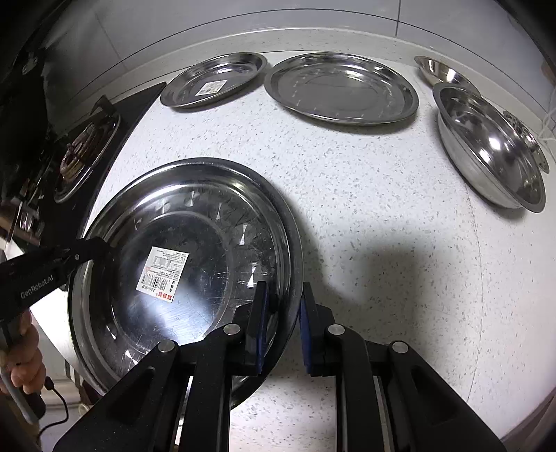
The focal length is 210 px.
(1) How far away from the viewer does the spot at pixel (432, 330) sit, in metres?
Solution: 0.110 m
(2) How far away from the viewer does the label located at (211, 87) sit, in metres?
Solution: 0.251 m
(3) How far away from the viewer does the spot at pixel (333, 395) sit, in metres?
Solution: 0.105 m
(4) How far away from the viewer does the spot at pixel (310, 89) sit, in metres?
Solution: 0.216 m
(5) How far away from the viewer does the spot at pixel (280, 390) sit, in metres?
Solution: 0.111 m
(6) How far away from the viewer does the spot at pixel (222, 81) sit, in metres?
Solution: 0.255 m
